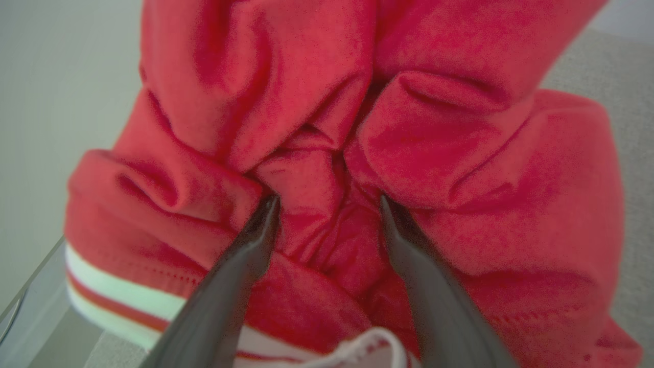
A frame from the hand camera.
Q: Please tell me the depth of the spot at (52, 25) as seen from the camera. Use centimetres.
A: 37.8 centimeters
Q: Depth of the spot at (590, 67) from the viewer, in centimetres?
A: 17.4 centimeters
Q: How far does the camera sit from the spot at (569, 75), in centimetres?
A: 17.2 centimeters
